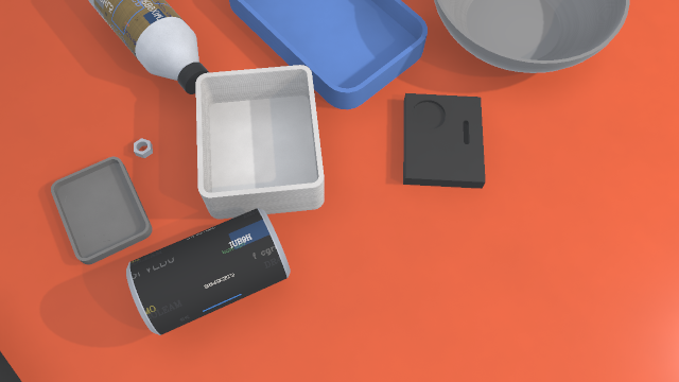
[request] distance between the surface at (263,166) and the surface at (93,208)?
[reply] 6 inches.
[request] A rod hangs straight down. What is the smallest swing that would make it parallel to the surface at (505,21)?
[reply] 90°.
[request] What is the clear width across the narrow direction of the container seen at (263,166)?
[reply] 4 inches.
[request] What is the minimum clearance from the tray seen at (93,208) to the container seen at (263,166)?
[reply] 2 inches.
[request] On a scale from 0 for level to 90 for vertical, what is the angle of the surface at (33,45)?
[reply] 0°.
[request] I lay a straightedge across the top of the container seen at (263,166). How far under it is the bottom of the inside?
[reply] 2 inches.
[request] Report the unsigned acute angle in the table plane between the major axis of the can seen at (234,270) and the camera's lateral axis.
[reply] 25°.
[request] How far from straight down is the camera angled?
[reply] 24°.
